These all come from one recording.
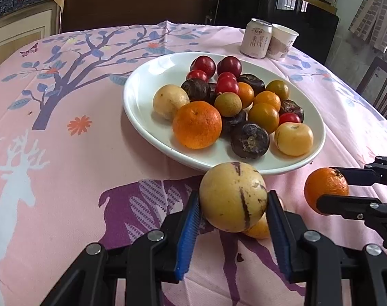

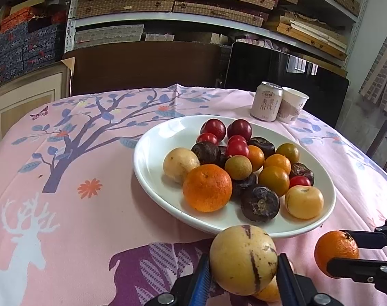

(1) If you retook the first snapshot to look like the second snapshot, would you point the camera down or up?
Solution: up
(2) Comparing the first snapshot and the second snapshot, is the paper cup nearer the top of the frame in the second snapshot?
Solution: no
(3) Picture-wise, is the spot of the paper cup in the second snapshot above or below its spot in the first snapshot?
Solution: below
